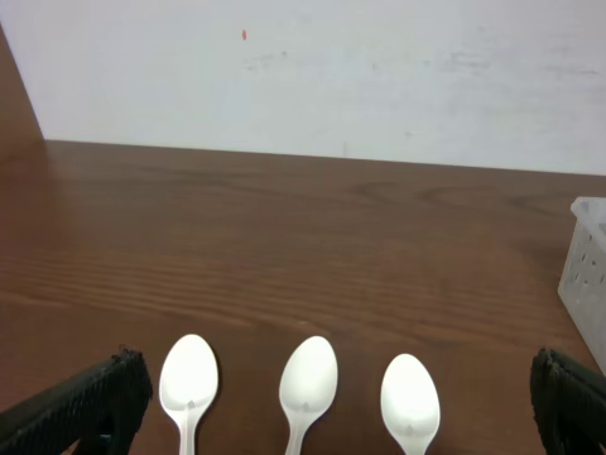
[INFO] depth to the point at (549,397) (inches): 3.3
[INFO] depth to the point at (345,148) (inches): 23.5
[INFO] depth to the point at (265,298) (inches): 14.1
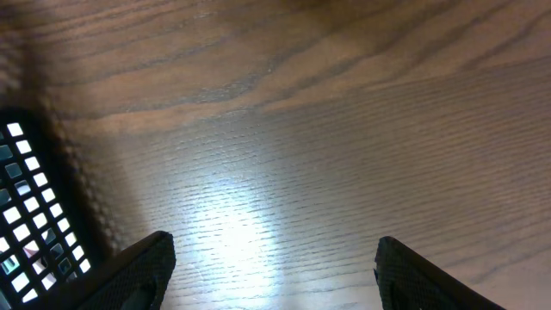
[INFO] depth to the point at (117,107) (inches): 8.1
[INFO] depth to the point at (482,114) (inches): 7.8
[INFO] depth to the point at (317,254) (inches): 9.2
